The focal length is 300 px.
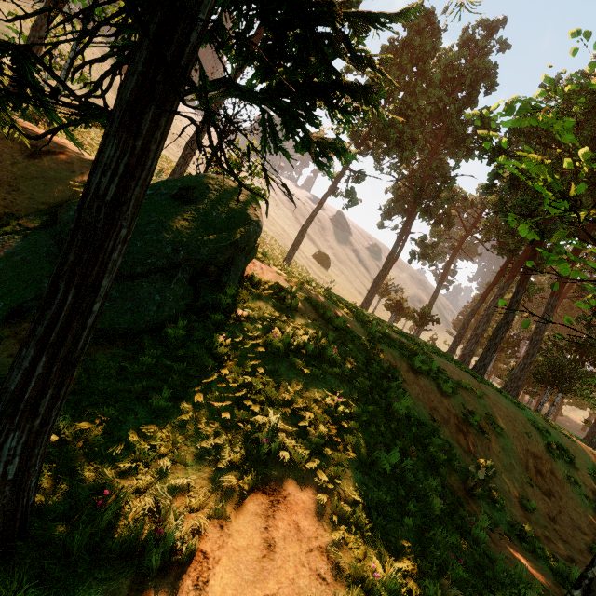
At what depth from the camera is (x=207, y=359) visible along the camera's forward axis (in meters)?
5.81

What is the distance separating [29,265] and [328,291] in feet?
40.7

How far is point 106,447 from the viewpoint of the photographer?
13.1ft

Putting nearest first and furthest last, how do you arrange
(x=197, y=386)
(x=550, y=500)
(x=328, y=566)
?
1. (x=328, y=566)
2. (x=197, y=386)
3. (x=550, y=500)

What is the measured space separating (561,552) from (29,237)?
598 inches

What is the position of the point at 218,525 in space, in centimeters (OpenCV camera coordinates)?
(-94, 270, 353)

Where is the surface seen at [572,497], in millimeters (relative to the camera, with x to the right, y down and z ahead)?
(10282, 7489, 11172)

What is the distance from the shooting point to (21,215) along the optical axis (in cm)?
646

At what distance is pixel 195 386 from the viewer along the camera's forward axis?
207 inches

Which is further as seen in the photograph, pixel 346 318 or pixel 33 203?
pixel 346 318

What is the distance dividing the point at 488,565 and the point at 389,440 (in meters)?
2.50

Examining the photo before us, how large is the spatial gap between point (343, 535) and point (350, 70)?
2939cm

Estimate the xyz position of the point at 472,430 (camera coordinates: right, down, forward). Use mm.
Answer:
(6125, 4655, 10453)

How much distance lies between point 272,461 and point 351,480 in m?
1.29

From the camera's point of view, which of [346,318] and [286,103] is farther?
[346,318]

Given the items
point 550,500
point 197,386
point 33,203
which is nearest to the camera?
point 197,386

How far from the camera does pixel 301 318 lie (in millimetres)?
8266

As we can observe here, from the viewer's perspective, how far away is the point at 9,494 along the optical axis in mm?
2521

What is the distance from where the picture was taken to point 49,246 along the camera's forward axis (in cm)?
603

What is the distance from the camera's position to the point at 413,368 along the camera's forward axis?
11.0 metres

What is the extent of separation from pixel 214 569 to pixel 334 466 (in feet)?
6.97

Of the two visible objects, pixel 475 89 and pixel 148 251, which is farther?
pixel 475 89

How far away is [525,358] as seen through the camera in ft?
78.6
